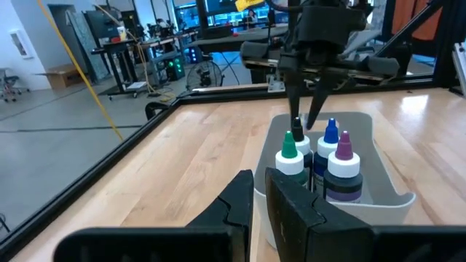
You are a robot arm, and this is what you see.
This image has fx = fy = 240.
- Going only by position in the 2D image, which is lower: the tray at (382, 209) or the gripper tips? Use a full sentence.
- The tray at (382, 209) is lower in the 2D image.
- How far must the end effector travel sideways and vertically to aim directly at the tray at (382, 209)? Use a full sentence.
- Move 4.3 inches right and 2.7 inches down to align with the tray.
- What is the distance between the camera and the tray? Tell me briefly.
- The camera is 7.5 inches from the tray.
